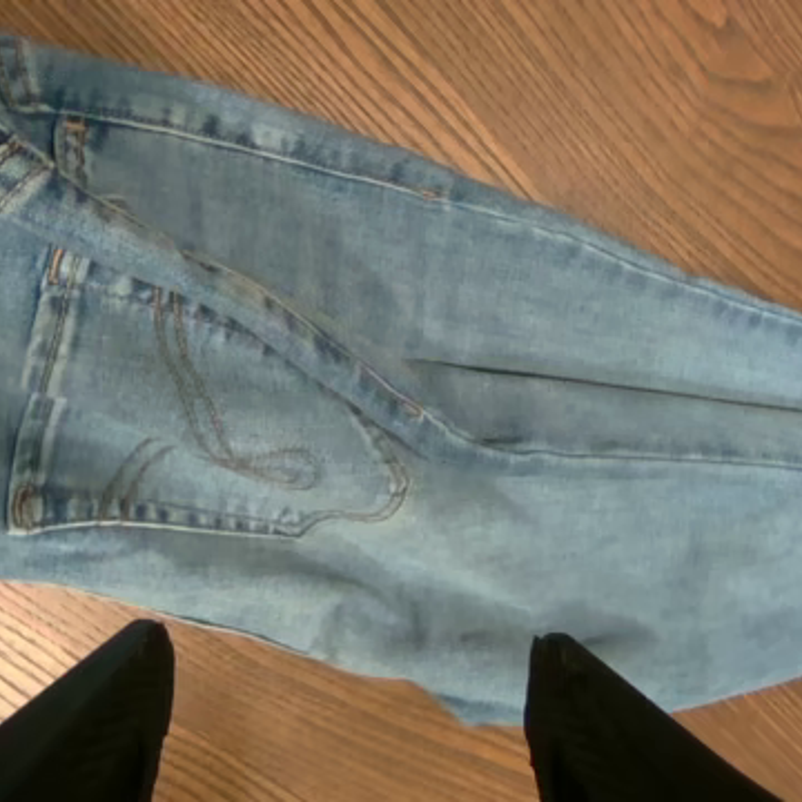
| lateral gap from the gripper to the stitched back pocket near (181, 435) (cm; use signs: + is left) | 6.6 |
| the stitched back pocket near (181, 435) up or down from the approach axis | down |
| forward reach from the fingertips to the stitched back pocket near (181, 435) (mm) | 172 |
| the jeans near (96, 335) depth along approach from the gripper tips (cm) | 17.3 |
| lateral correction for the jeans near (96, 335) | left |
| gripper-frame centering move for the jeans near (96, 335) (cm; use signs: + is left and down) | [9.2, 2.1] |
